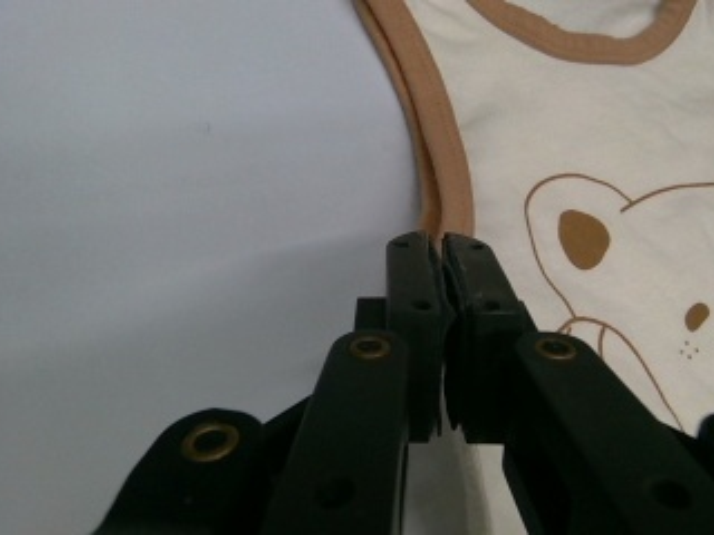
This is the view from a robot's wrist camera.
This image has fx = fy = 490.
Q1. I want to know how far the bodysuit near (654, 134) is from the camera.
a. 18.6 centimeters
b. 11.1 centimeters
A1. a.

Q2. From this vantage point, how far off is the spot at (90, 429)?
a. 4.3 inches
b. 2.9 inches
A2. a.

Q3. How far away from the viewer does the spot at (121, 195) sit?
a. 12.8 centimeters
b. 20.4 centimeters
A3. a.

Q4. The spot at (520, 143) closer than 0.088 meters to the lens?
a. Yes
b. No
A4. b.

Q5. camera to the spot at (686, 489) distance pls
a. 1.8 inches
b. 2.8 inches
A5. a.

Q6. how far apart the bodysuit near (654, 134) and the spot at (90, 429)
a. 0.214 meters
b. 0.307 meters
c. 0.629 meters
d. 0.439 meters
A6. a.

